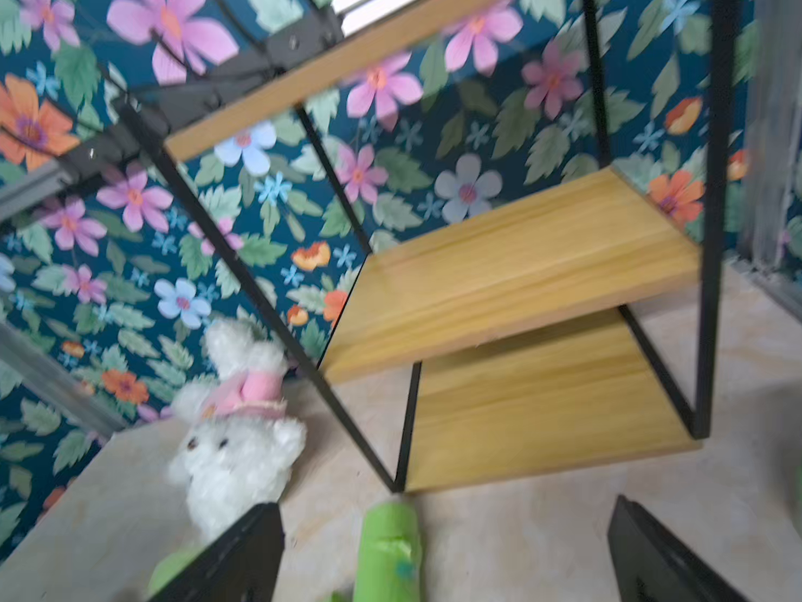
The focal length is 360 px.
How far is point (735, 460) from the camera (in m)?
0.295
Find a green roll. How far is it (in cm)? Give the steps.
Pixel: (388, 599)
Edge pixels: (356, 575), (418, 575)
Apparent span = 418 - 356 = 62 px
Physical span ≈ 4.8 cm
Distance = focal length * physical span / apparent span = 360 * 4.8 / 62 = 27.9 cm
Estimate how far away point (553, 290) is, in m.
0.257
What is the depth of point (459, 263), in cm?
33.8
